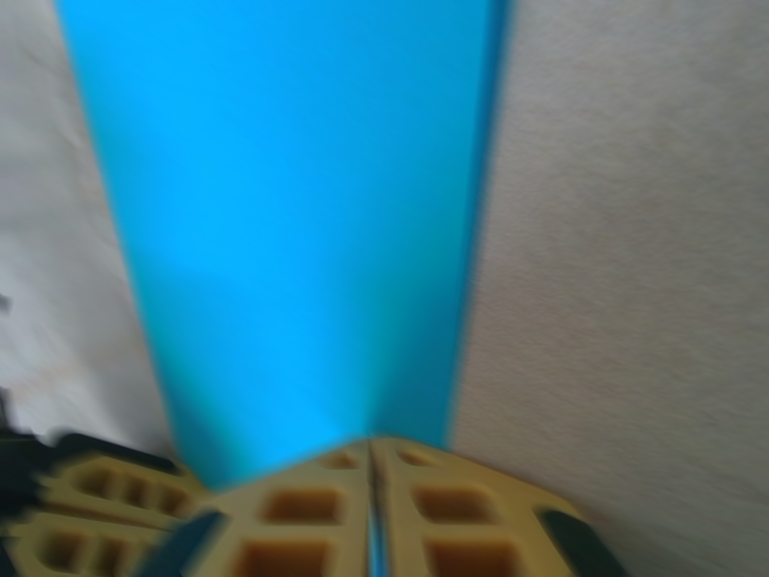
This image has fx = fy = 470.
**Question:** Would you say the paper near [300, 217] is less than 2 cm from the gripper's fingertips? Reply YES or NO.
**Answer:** NO.

